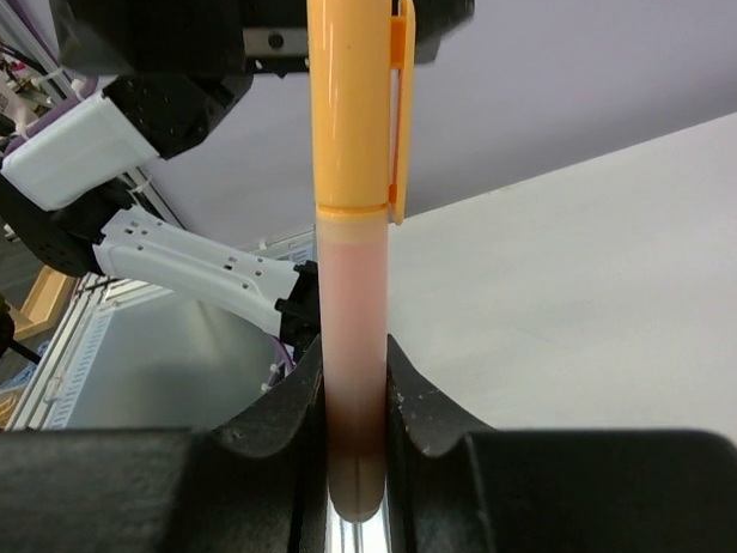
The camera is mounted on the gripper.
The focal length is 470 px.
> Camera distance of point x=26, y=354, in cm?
133.3 centimetres.
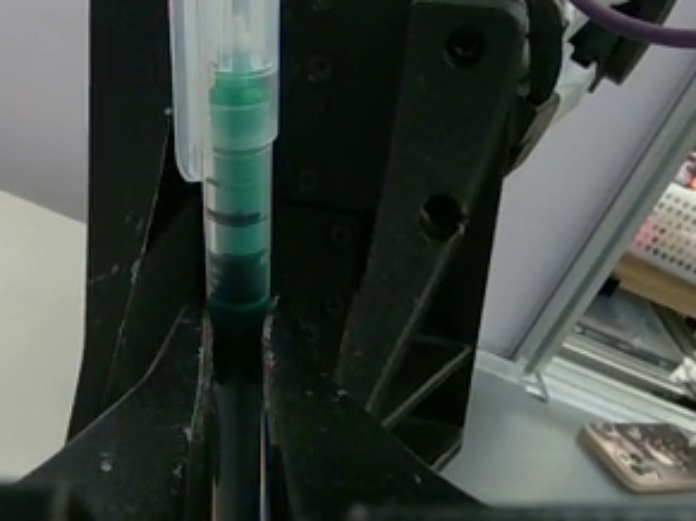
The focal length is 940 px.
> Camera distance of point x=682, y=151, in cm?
83.8 centimetres.
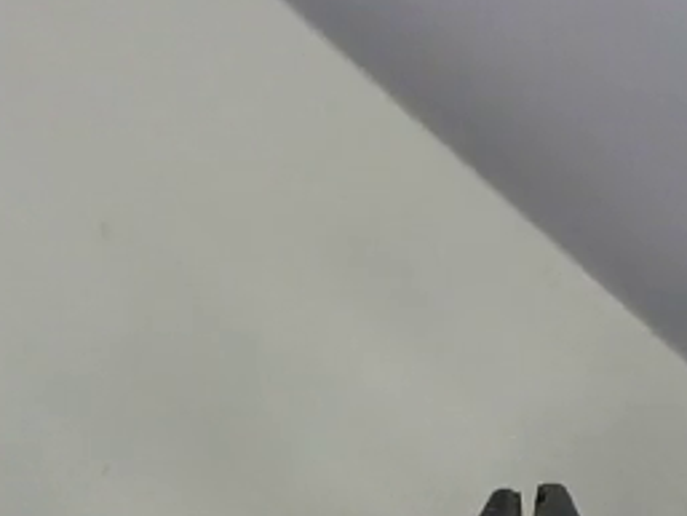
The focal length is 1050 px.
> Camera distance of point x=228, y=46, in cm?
77.3 centimetres.
